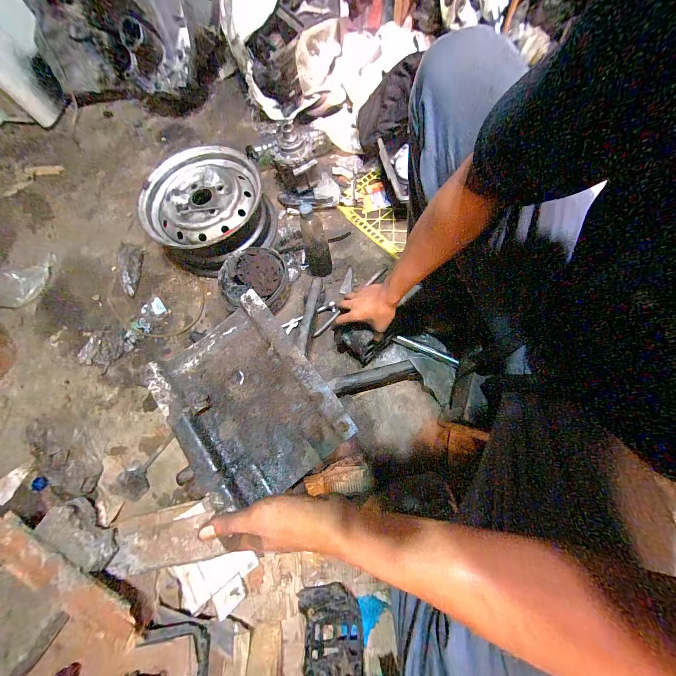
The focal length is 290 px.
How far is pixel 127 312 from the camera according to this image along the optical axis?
2.786 feet

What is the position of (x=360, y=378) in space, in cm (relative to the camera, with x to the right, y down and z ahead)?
(5.2, 9.5, 67.3)

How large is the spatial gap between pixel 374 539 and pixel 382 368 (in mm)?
460

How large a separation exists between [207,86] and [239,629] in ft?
4.897

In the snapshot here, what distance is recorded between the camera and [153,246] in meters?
0.908

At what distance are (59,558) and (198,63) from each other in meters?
1.380

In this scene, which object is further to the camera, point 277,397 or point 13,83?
point 13,83

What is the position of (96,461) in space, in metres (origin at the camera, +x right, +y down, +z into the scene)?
(-0.602, 0.306, 0.717)

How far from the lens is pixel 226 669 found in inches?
21.67

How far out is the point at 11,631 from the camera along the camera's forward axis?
54.2cm

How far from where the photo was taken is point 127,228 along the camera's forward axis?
0.939 m

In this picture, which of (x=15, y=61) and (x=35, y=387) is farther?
(x=15, y=61)

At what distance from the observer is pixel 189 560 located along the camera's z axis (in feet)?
2.003

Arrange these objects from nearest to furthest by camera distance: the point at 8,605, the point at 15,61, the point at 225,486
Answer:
the point at 225,486 → the point at 8,605 → the point at 15,61

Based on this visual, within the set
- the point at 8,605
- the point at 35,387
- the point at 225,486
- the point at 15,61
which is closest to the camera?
the point at 225,486

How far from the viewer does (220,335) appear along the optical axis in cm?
38.4

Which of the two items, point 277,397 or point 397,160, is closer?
point 277,397

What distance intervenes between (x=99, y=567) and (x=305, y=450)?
25.12 inches

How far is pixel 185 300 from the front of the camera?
86.0cm

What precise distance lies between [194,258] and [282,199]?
33.0 centimetres

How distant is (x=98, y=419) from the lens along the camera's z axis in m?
0.755

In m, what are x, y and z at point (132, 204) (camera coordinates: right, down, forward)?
(-0.679, -0.442, 0.953)

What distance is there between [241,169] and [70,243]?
619mm
